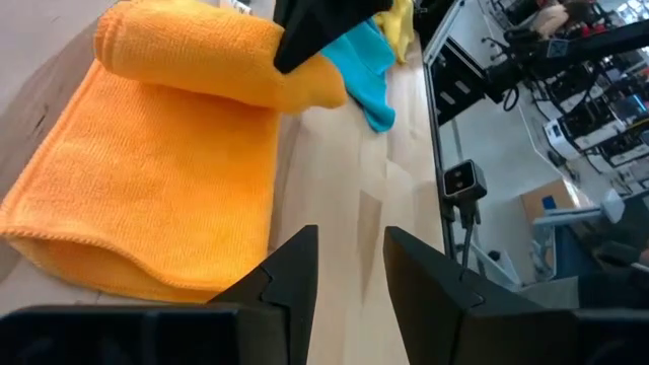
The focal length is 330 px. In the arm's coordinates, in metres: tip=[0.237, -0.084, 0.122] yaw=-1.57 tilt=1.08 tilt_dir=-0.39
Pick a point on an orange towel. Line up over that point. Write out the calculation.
Orange towel: pixel (136, 208)
Going straight down, the gripper lands at: (205, 324)
Error right in the picture ≈ -0.062 m
Error up in the picture ≈ 0.054 m
Picture right, in the arm's axes = (cos(yaw), sin(yaw)) = (cos(-1.57), sin(-1.57)) = (0.001, -1.000)
Picture up, in the arm's axes = (-sin(yaw), cos(yaw)) = (1.000, 0.001)
Move = error right × picture right + error up × picture up = -0.062 × (0.001, -1.000) + 0.054 × (1.000, 0.001) = (0.054, 0.062) m
Goal = tip + move = (0.237, -0.084) + (0.054, 0.062) = (0.291, -0.022) m
Length of the move = √(0.054² + 0.062²) = 0.082 m
Lined up already (within 0.02 m)? 0.082 ≥ 0.02, so no
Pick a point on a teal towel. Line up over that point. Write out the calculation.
Teal towel: pixel (359, 52)
Going straight down, the gripper lands at: (205, 324)
Error right in the picture ≈ 0.136 m
Error up in the picture ≈ 0.389 m
Picture right, in the arm's axes = (cos(yaw), sin(yaw)) = (cos(-1.57), sin(-1.57)) = (0.001, -1.000)
Picture up, in the arm's axes = (-sin(yaw), cos(yaw)) = (1.000, 0.001)
Move = error right × picture right + error up × picture up = 0.136 × (0.001, -1.000) + 0.389 × (1.000, 0.001) = (0.389, -0.136) m
Goal = tip + move = (0.237, -0.084) + (0.389, -0.136) = (0.626, -0.220) m
Length of the move = √(0.389² + (-0.136)²) = 0.412 m
Lined up already (within 0.02 m)? 0.412 ≥ 0.02, so no
